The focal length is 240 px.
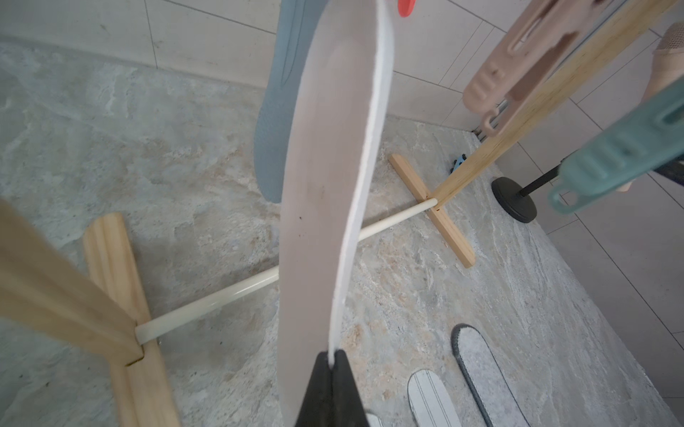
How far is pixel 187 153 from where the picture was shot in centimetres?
29.3

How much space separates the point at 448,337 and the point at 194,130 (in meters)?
0.416

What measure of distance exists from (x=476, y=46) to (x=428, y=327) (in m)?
0.535

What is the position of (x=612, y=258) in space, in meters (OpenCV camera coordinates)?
(0.600, 0.069, 0.510)

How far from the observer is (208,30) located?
34.7 cm

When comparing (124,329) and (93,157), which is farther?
(93,157)

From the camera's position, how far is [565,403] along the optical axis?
0.327 meters

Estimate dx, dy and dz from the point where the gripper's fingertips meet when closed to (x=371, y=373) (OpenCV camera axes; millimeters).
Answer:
(41, 94, 151)

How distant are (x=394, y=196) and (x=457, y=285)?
6.31 inches

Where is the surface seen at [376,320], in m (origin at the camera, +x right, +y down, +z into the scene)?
(0.052, 0.105, 0.278)

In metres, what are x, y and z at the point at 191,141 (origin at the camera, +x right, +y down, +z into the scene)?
(-0.180, -0.098, 0.304)

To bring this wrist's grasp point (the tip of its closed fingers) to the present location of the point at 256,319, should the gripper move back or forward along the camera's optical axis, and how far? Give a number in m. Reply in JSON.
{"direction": "forward", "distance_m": 0.135}

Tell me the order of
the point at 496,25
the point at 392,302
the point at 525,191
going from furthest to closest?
the point at 525,191 → the point at 496,25 → the point at 392,302

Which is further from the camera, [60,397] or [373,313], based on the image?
[373,313]

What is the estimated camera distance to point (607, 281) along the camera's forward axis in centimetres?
51.6

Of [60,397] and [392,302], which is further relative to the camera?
[392,302]

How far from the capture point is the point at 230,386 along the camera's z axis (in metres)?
0.199

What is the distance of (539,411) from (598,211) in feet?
1.517

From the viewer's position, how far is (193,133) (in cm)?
31.1

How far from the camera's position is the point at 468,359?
0.296m

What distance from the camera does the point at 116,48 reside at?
33.5 cm

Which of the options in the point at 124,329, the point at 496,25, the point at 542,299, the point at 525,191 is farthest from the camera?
the point at 525,191

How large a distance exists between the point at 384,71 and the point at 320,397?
0.289 feet

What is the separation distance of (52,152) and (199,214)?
14.6cm

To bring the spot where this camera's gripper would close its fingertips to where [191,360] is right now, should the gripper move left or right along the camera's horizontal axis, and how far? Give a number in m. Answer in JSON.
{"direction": "left", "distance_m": 0.116}

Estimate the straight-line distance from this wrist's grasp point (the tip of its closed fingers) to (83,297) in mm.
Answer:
115

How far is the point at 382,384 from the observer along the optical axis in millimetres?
245
